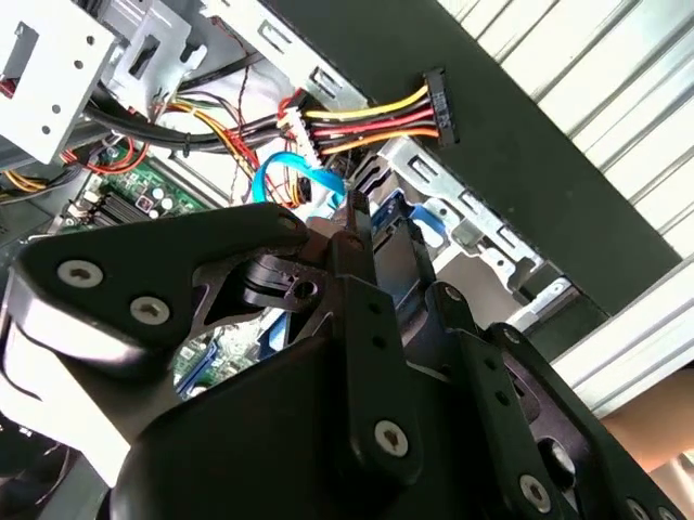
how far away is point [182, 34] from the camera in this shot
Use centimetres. 24.2 cm, roughly.
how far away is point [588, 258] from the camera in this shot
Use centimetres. 17.0 cm, roughly.
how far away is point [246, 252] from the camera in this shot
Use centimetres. 9.6 cm, roughly.
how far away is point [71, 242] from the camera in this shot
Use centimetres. 7.2 cm, roughly.
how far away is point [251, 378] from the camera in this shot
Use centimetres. 7.1 cm, roughly.
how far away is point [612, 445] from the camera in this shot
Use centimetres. 9.3 cm, roughly.
